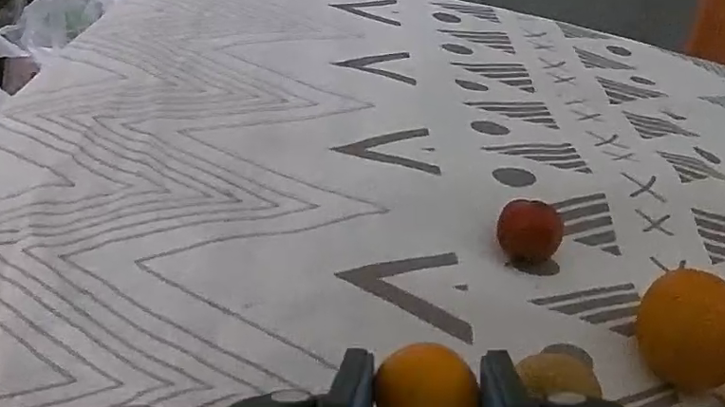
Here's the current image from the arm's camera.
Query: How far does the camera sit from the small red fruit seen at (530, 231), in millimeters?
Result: 245 mm, roughly.
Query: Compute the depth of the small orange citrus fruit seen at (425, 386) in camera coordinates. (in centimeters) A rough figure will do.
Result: I'd estimate 13 cm.
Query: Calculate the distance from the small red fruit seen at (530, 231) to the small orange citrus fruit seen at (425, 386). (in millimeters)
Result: I get 121 mm.
